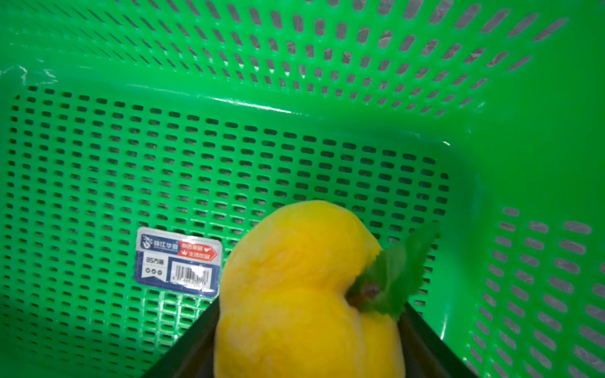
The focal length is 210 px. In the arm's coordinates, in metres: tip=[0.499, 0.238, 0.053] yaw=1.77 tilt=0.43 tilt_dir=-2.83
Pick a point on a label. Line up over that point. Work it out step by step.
Label: pixel (179, 260)
Spot straight below the gripper: (310, 272)
Gap right in the picture ≈ -0.082 m
Gap up in the picture ≈ 0.004 m
Picture right, in the arm's axes = (cos(yaw), sin(yaw)) = (cos(1.77), sin(1.77)) = (-0.198, 0.980)
Picture up, in the arm's axes = (-sin(yaw), cos(yaw)) = (-0.980, -0.198)
Move = gap right × picture right + gap up × picture up = -0.082 × (-0.198, 0.980) + 0.004 × (-0.980, -0.198) = (0.012, -0.081) m
Goal = tip + move = (0.499, 0.238) + (0.012, -0.081) = (0.511, 0.157) m
Length of the move = √(0.012² + (-0.081)²) = 0.082 m
Lined up before the move (within 0.02 m)? 0.082 ≥ 0.02, so no
